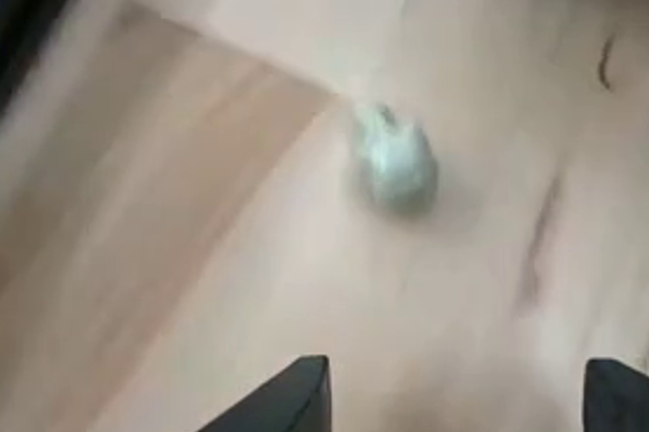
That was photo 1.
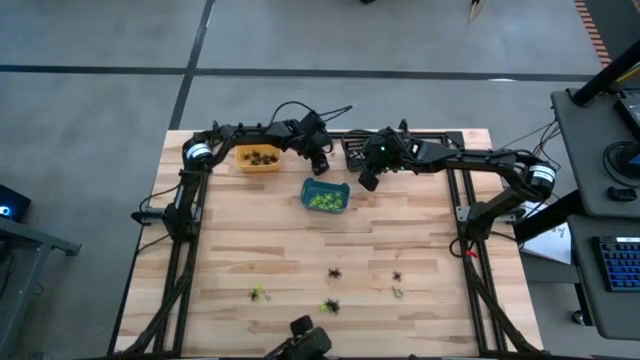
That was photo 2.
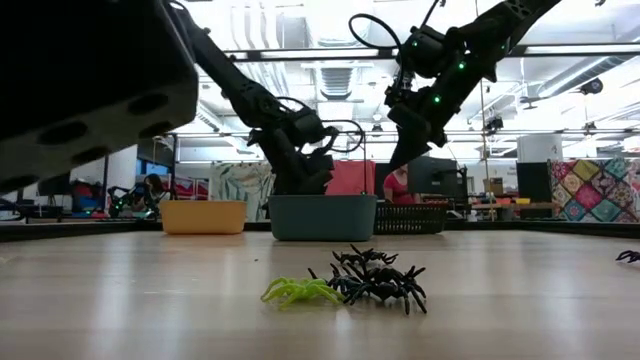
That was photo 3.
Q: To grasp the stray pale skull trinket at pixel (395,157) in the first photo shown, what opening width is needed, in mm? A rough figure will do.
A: 14 millimeters
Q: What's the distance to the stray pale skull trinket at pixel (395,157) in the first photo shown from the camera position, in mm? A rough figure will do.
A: 126 millimeters
